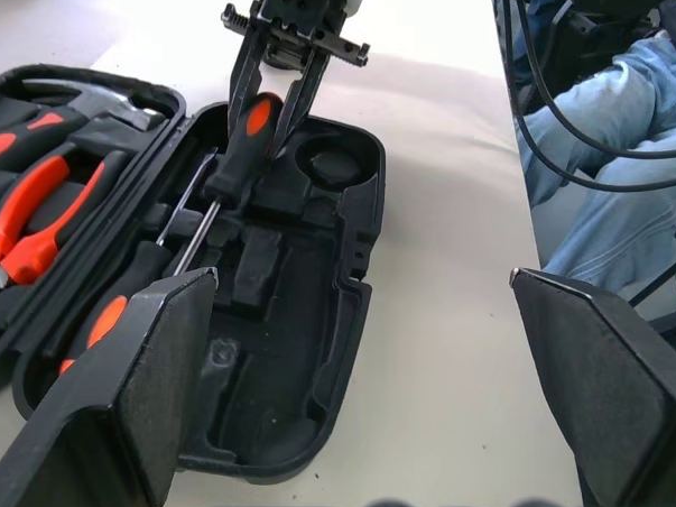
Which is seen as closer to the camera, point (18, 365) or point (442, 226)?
point (18, 365)

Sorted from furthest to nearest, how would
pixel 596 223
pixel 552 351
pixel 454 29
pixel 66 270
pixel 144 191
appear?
pixel 596 223, pixel 454 29, pixel 144 191, pixel 66 270, pixel 552 351

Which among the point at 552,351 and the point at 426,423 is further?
the point at 426,423

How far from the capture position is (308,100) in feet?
0.93

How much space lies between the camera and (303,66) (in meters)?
0.28

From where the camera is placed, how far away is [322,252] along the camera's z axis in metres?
0.27

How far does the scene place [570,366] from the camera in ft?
0.26

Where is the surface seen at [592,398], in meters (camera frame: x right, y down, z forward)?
(0.043, 0.024, 0.074)

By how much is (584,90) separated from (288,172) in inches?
33.20

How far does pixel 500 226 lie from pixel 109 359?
296 millimetres

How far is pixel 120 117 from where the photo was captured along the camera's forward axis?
0.32m

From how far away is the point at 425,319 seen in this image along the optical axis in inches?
10.11

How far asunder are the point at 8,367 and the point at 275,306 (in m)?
0.12

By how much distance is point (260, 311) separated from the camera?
0.766 ft

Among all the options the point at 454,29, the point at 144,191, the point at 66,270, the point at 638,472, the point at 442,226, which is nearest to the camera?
the point at 638,472

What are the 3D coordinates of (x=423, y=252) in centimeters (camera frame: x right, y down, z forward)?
(5.5, 0.0, 29.1)

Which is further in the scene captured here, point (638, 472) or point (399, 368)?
point (399, 368)

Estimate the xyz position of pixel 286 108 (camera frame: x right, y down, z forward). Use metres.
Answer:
(-0.033, -0.092, 0.281)

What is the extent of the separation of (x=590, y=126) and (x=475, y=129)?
0.62 meters

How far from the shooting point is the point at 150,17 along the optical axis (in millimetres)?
472

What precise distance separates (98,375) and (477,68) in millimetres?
496

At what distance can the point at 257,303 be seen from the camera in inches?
9.07

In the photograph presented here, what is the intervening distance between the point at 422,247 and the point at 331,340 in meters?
0.11
